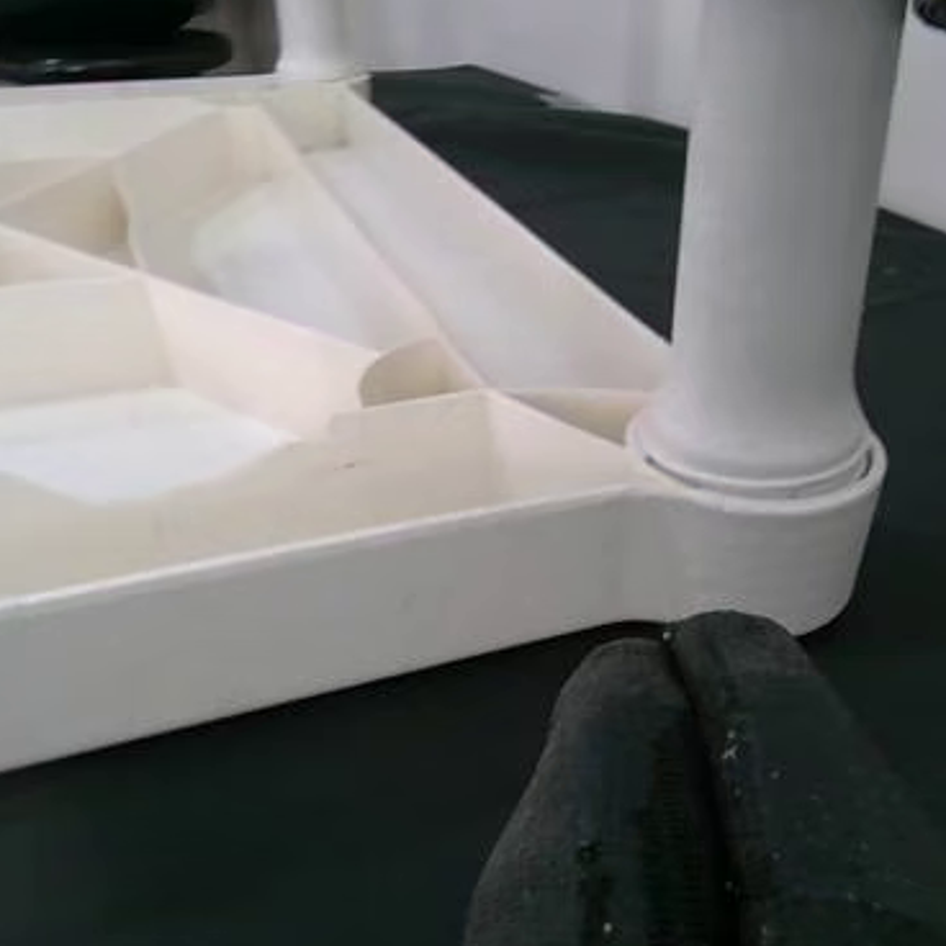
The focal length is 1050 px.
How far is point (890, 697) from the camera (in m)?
0.211
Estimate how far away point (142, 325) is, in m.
0.274
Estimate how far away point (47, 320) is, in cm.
26.5
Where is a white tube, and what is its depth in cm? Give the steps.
Pixel: (302, 50)
Opposite edges: (276, 9), (340, 4)
Span in pixels = sqrt((340 - 276)^2 + (9 - 4)^2) = 64 px
True span ≈ 3.3 cm
Distance = focal length * true span / span in pixels = 1050 * 3.3 / 64 = 54.1 cm
